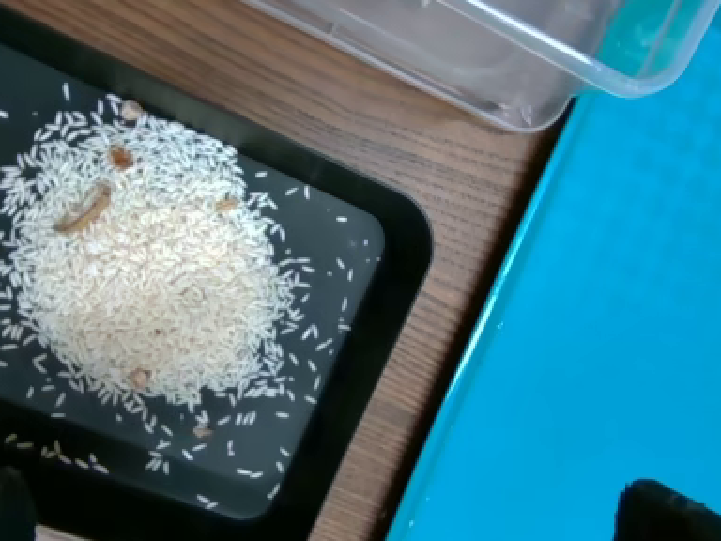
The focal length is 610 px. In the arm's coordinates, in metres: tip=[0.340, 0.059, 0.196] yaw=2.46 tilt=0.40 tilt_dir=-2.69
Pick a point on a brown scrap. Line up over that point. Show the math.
Brown scrap: pixel (76, 220)
Spot straight below the gripper: (250, 317)
Offset right in the picture ≈ -0.078 m
Offset up in the picture ≈ 0.045 m
Picture right, in the arm's axes = (cos(yaw), sin(yaw)) = (cos(2.46), sin(2.46)) = (-0.777, 0.630)
Picture up, in the arm's axes = (-sin(yaw), cos(yaw)) = (-0.630, -0.777)
Move = offset right × picture right + offset up × picture up = -0.078 × (-0.777, 0.630) + 0.045 × (-0.630, -0.777) = (0.032, -0.084) m
New position = tip + move = (0.340, 0.059) + (0.032, -0.084) = (0.372, -0.025) m
Distance to move = √(0.032² + (-0.084)²) = 0.090 m
Lined up before the move (within 0.02 m)? 0.090 ≥ 0.02, so no
